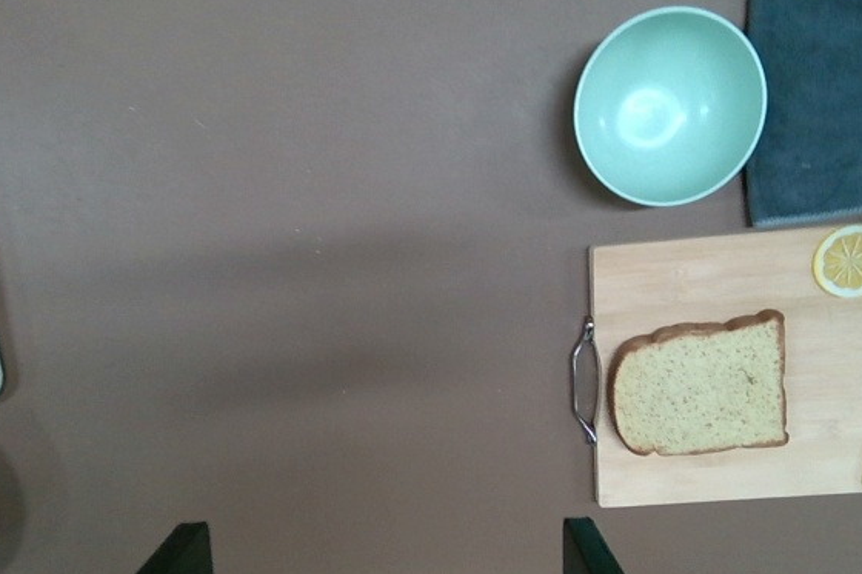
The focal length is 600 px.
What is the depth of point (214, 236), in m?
0.500
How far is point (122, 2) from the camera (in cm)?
46.0
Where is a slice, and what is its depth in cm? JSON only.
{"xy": [693, 387], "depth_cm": 48.9}
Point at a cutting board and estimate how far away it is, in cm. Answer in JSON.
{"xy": [648, 287], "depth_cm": 48.7}
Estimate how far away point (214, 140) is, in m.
0.482
